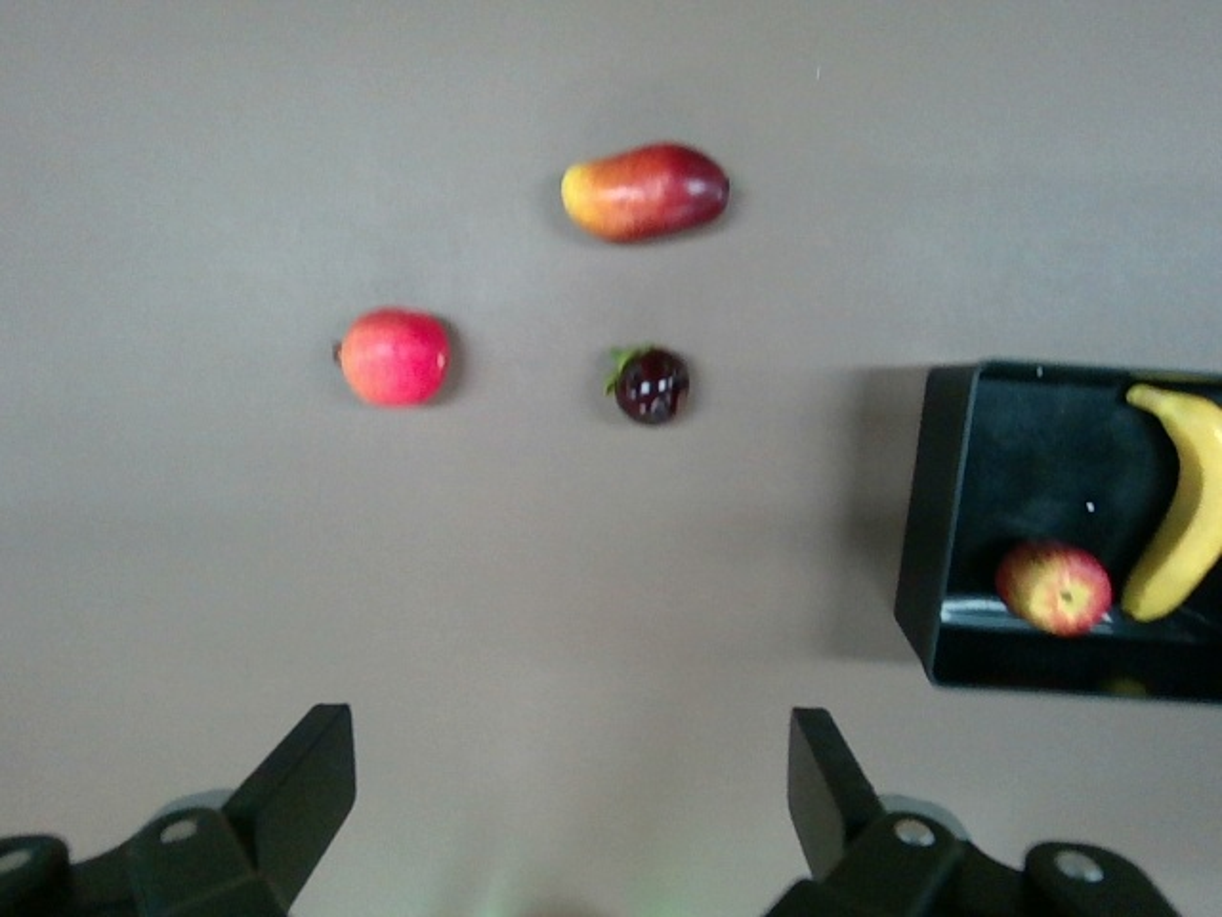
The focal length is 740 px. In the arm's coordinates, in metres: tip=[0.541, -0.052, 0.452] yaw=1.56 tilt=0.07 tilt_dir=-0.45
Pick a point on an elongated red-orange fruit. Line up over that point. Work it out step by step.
Elongated red-orange fruit: pixel (659, 190)
Going straight down, the gripper lands at: (621, 458)
Offset right in the picture ≈ 0.033 m
Offset up in the picture ≈ 0.201 m
Picture right, in the arm's axes = (cos(yaw), sin(yaw)) = (cos(1.56), sin(1.56)) = (0.011, 1.000)
Picture up, in the arm's axes = (-sin(yaw), cos(yaw)) = (-1.000, 0.011)
Move = offset right * picture right + offset up * picture up = 0.033 * (0.011, 1.000) + 0.201 * (-1.000, 0.011) = (-0.201, 0.035) m
Target = tip + move = (0.541, -0.052) + (-0.201, 0.035) = (0.340, -0.017) m
Length of the move = sqrt((-0.201)^2 + 0.035^2) = 0.204 m
Already lined up (within 0.02 m)? 0.204 >= 0.02, so no
